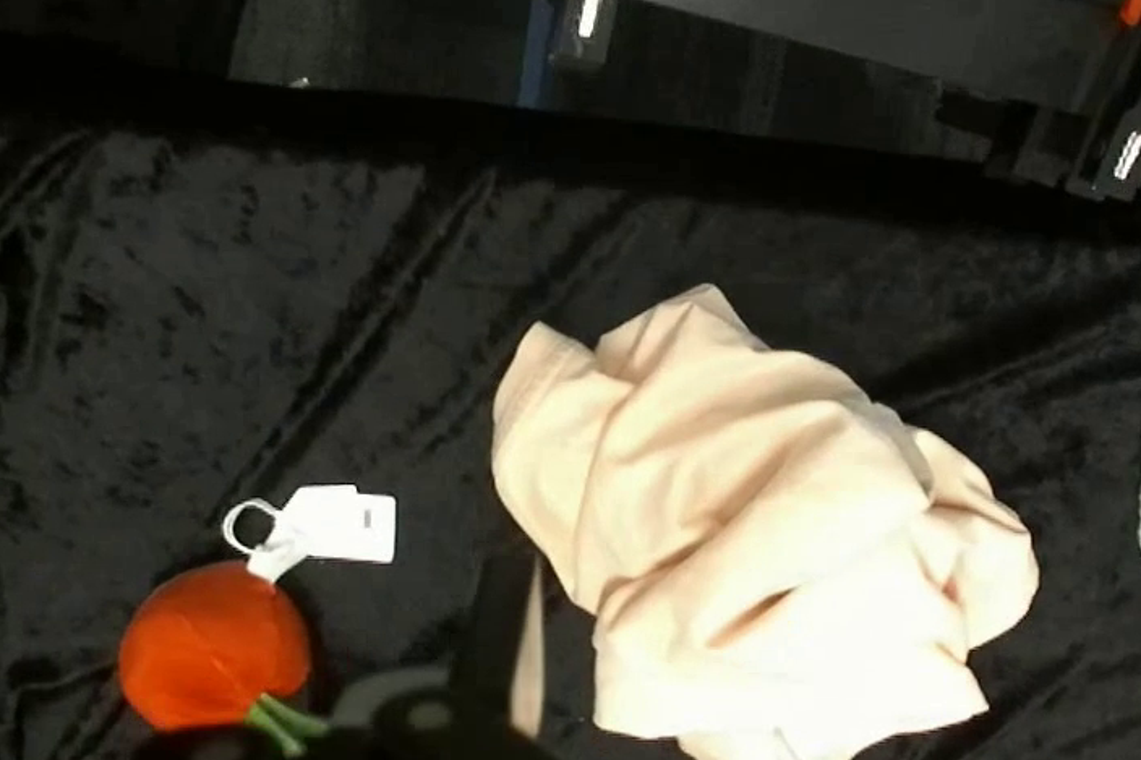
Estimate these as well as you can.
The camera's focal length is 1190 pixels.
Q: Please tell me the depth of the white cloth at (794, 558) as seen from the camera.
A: 0.473 metres or so.
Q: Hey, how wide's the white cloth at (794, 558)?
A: Somewhere near 0.182 metres.
